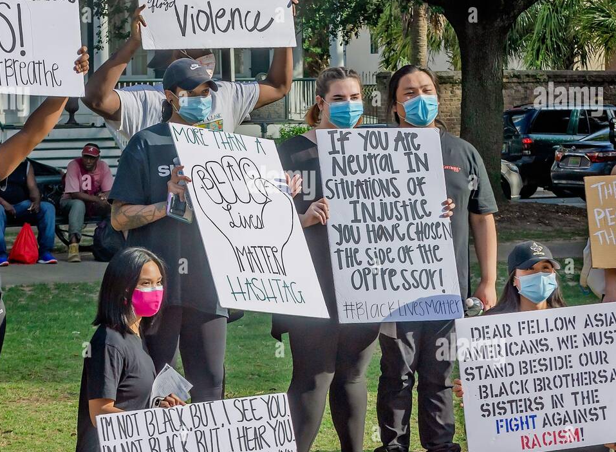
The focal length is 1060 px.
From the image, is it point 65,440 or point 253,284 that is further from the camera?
point 65,440

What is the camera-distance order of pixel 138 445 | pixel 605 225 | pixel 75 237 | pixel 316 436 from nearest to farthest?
1. pixel 138 445
2. pixel 605 225
3. pixel 316 436
4. pixel 75 237

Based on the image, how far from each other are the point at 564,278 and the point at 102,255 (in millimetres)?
4634

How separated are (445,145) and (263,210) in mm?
965

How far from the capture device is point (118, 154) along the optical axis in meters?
18.9

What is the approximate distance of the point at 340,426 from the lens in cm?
497

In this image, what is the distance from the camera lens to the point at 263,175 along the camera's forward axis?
185 inches

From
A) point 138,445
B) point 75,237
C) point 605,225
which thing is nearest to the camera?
point 138,445

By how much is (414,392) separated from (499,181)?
30.1ft

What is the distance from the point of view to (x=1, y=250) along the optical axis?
430 inches

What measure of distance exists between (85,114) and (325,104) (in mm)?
16917

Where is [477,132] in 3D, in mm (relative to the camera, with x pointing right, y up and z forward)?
(2405, 1323, 15169)

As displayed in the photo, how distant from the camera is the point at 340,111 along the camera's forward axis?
4984mm

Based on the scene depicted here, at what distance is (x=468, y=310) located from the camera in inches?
204

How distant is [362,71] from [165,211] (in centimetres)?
3267

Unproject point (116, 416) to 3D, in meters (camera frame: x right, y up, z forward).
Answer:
(-0.72, -0.71, 3.96)

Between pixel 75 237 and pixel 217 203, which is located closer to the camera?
pixel 217 203

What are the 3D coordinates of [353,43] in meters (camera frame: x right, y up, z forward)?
(1.58, 6.32, 36.79)

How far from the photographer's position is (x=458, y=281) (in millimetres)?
4937

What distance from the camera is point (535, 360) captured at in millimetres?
4636

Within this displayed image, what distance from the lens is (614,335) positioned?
4.70 metres

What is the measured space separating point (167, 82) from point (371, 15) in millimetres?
11590

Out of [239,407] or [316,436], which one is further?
[316,436]
